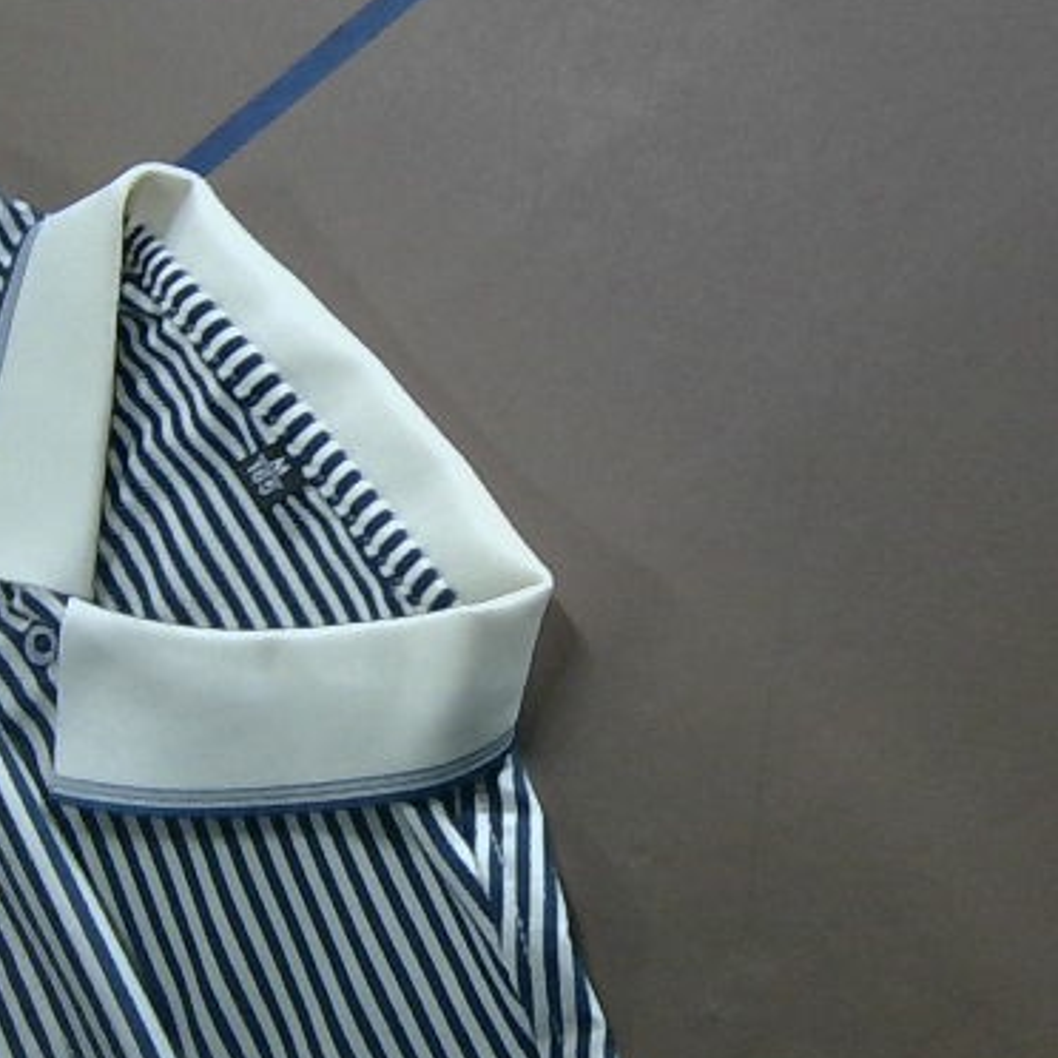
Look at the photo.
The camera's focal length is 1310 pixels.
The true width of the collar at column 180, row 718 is 10.3 centimetres.
